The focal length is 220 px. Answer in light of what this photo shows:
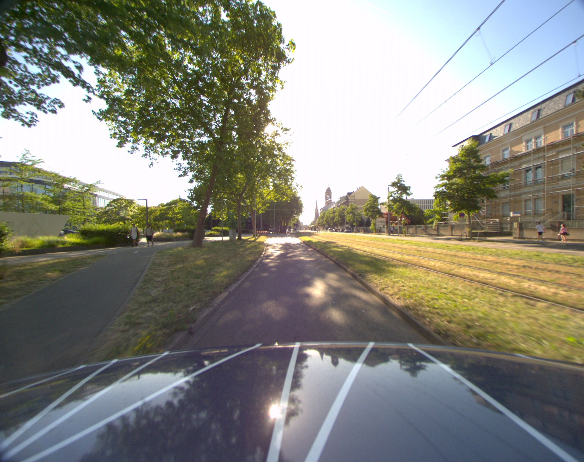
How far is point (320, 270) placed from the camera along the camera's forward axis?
8.74 m

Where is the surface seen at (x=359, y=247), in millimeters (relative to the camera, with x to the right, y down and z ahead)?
(4993, 1195, 15792)

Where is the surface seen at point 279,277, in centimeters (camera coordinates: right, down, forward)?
(-44, 166, 784)

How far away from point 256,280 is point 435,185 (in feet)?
86.4

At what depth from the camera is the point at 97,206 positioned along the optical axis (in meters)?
41.8

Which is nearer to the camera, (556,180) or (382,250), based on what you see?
(382,250)

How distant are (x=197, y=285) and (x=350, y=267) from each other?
5290 mm

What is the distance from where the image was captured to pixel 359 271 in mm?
7370

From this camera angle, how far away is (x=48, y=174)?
3114 cm

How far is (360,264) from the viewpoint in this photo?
867 cm

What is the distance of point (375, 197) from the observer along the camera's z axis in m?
54.9

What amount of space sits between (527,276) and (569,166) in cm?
3398

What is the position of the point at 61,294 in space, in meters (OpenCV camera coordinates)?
(-5.56, 1.53, 5.44)

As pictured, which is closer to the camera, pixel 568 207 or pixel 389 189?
pixel 568 207

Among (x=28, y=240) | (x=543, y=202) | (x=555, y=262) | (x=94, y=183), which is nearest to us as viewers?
(x=555, y=262)

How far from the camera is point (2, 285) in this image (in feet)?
18.5

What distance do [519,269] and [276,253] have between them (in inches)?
477

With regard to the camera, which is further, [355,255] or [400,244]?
[400,244]

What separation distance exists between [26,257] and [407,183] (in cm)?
4496

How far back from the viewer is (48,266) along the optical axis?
8.94 m

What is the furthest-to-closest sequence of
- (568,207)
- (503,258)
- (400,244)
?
1. (568,207)
2. (400,244)
3. (503,258)

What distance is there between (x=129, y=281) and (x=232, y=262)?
14.9ft

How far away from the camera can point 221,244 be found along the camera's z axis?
67.7 ft
